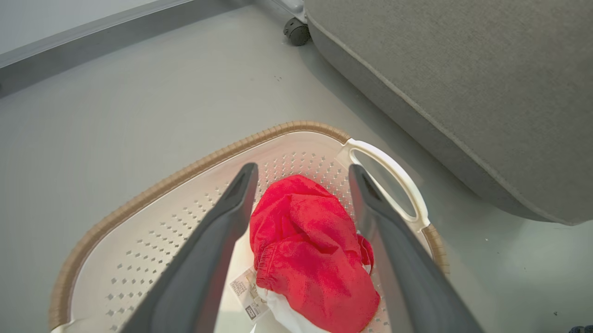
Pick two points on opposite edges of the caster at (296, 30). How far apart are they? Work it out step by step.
True size ≈ 6.2 cm
Edge pixels: (290, 19), (303, 44)
Apparent size = √((303 − 290)² + (44 − 19)²) = 28 px
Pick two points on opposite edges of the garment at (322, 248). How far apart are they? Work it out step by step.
True size ≈ 11.7 cm
Edge pixels: (287, 300), (347, 213)
Apparent size = √((347 − 287)² + (300 − 213)²) = 106 px
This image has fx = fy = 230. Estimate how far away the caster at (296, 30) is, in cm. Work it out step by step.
Depth = focal length × true size ÷ apparent size = 230 × 6.2 ÷ 28 = 50.9 cm
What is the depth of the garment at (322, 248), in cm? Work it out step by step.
Depth = focal length × true size ÷ apparent size = 230 × 11.7 ÷ 106 = 25.4 cm
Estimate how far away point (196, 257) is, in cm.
6.3
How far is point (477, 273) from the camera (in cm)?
35.4
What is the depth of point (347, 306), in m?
0.23
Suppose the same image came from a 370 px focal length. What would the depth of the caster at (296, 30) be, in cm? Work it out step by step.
Depth = focal length × true size ÷ apparent size = 370 × 6.2 ÷ 28 = 81.9 cm
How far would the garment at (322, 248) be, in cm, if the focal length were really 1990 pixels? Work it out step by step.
Depth = focal length × true size ÷ apparent size = 1990 × 11.7 ÷ 106 = 219.7 cm
